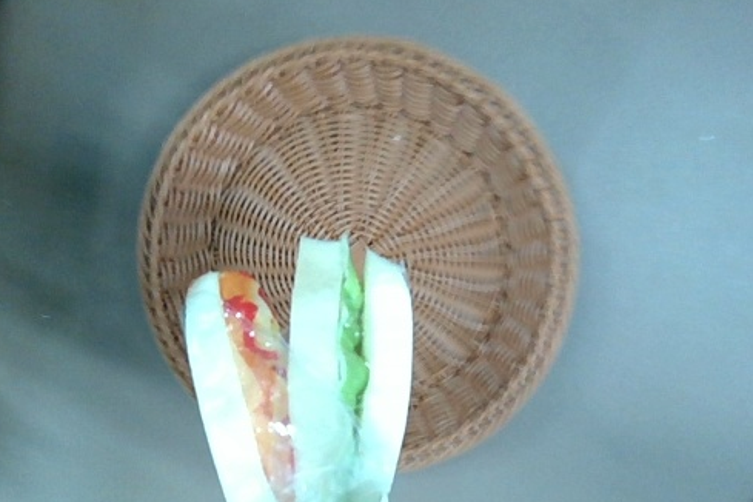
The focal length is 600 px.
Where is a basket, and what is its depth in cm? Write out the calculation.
Position in the image: (373, 139)
Edges: (158, 162), (567, 316)
Apparent size = √((567 − 158)² + (316 − 162)²) = 437 px
True size ≈ 29.1 cm
Depth = focal length × true size / apparent size = 600 × 29.1 / 437 = 40.0 cm
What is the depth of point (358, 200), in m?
0.428
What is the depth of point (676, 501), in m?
0.476
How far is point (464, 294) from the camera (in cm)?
43.7
